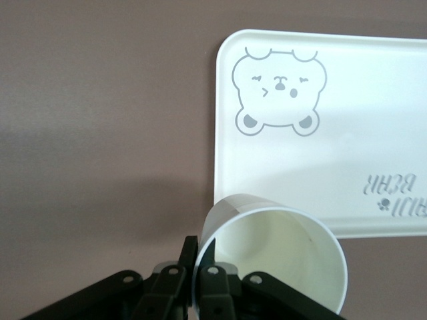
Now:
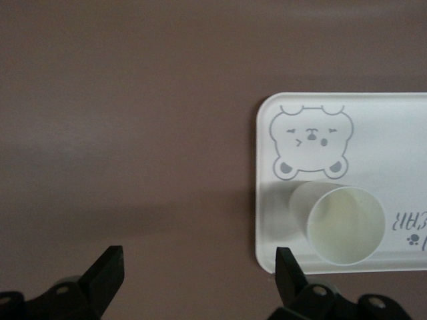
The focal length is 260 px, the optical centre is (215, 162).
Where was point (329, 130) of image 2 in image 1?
[300, 79]
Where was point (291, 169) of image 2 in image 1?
[256, 122]
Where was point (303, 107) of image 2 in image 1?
[271, 51]
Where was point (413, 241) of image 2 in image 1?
[383, 205]
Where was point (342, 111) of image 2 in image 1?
[315, 57]
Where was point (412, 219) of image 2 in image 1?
[384, 182]
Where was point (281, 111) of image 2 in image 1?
[246, 54]
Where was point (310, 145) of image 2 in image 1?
[278, 95]
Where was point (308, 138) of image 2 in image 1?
[276, 87]
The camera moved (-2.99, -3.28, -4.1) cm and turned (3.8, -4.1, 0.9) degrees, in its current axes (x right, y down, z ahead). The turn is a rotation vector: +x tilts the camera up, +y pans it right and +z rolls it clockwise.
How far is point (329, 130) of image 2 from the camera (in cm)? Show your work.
Same point in image 1: (300, 79)
Lens distortion: small
Corrected for the turn = (300, 79) rotated by (-3.8, 4.1, -0.9) degrees = (318, 94)
Parallax in y = 94 - 130 = -36 px
Pixels from centre = 94 - 162 = -68 px
Depth = (focal length * move down - pixels from centre * move ahead) / parallax = (260 * (-3.28) - (-68) * (-4.1)) / (-36) = (-852.8 - 278.8) / (-36) = -1131.6 / (-36) = 31.4 cm
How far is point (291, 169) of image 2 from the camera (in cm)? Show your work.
Same point in image 1: (256, 122)
Lens distortion: small
Corrected for the turn = (256, 122) rotated by (-3.8, 4.1, -0.9) degrees = (274, 138)
Parallax in y = 138 - 169 = -31 px
Pixels from centre = 138 - 162 = -24 px
Depth = (focal length * move down - pixels from centre * move ahead) / parallax = (260 * (-3.28) - (-24) * (-4.1)) / (-31) = (-852.8 - 98.4) / (-31) = -951.2 / (-31) = 30.7 cm
